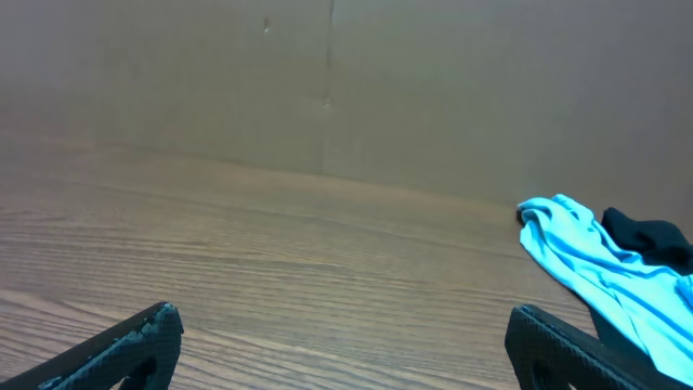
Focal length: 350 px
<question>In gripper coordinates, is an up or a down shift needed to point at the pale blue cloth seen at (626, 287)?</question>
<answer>down</answer>
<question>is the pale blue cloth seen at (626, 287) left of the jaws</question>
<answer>no</answer>
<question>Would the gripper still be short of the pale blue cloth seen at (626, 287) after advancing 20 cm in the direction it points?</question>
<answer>yes</answer>
